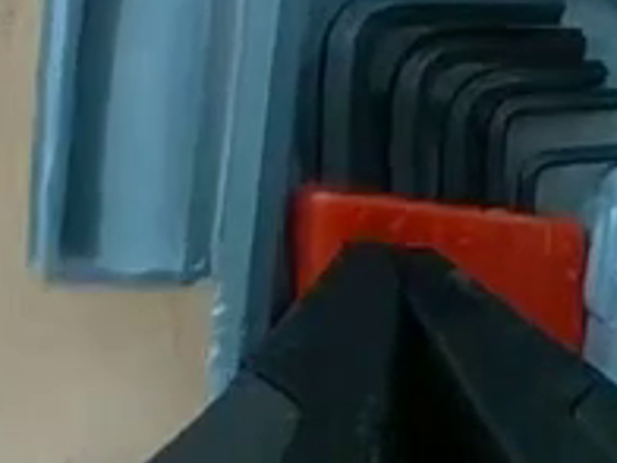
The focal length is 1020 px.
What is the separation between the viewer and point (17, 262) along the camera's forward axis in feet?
0.413

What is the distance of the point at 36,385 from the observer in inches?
5.09

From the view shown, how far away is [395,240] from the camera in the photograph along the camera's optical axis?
0.113 meters

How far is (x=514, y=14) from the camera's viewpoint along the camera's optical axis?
0.119 m

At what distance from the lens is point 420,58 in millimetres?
117

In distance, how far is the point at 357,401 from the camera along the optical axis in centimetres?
7.3

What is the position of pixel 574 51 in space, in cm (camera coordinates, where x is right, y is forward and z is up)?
(3.2, 12.0, 2.1)

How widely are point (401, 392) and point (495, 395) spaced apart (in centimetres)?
1.5

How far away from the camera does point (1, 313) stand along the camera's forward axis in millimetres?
127

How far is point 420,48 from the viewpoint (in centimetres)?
11.8

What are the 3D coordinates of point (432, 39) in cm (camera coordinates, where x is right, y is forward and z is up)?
(1.5, 11.8, 2.3)

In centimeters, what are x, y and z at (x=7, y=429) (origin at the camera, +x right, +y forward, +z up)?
(-3.8, 13.0, -2.4)

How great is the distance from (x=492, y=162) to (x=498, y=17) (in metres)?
0.017

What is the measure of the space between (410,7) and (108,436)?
0.065 metres

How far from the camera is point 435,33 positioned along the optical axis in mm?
118
